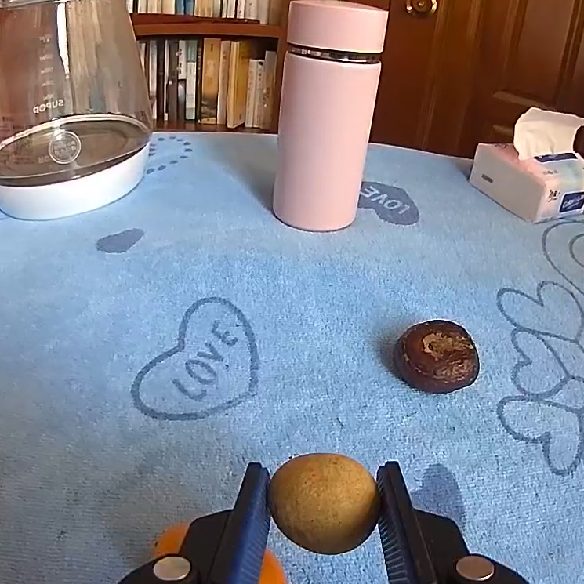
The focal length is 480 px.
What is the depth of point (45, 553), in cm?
14.3
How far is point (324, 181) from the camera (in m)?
0.315
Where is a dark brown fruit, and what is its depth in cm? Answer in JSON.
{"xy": [436, 355], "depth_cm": 22.4}
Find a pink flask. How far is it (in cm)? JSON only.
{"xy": [328, 119], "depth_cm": 28.5}
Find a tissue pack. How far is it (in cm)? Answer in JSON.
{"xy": [535, 176], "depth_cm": 38.6}
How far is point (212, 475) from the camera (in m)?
0.181
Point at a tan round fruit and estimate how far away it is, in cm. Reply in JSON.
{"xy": [323, 503], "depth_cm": 10.5}
